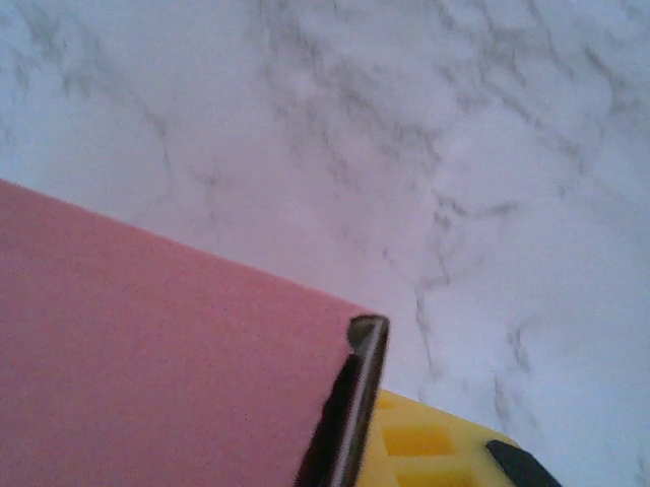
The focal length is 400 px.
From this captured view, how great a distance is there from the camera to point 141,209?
193 mm

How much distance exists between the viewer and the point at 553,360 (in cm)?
13.9

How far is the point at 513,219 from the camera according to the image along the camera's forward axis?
145 millimetres

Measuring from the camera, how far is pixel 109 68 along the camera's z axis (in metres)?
0.204

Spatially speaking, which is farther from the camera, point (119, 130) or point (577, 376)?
point (119, 130)

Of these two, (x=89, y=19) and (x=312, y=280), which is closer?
(x=312, y=280)

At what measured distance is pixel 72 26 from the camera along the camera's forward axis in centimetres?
21.2

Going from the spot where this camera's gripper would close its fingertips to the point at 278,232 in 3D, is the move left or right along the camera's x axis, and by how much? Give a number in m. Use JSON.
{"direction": "left", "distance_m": 0.020}

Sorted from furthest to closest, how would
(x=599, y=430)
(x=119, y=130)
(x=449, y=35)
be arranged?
(x=119, y=130) > (x=449, y=35) > (x=599, y=430)

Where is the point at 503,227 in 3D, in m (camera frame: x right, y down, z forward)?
(0.066, -0.007, 0.146)

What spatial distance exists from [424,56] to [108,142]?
6.19 inches

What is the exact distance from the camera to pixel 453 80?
15.4 centimetres

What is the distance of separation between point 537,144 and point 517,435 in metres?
0.105

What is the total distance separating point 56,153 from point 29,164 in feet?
0.063

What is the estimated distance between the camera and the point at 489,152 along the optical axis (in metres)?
0.149

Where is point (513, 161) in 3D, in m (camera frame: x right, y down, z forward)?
(0.069, -0.031, 0.146)

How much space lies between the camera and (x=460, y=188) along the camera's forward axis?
15.1 cm

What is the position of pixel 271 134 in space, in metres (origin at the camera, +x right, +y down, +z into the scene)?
(-0.023, -0.049, 0.175)

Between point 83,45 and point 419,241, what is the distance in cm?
20.3

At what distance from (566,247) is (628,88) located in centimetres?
5.8

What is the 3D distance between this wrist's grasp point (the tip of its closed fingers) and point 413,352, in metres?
0.069

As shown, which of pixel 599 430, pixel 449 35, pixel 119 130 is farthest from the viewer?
pixel 119 130

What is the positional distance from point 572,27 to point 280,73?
0.372 feet

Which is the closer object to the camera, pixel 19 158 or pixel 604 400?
pixel 604 400

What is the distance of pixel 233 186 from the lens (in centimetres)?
17.9

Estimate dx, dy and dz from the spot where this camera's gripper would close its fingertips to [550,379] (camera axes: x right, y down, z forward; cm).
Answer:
(7.9, 1.1, 4.6)

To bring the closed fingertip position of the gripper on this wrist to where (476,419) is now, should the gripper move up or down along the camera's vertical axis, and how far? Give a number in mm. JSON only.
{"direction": "down", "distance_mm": 27}
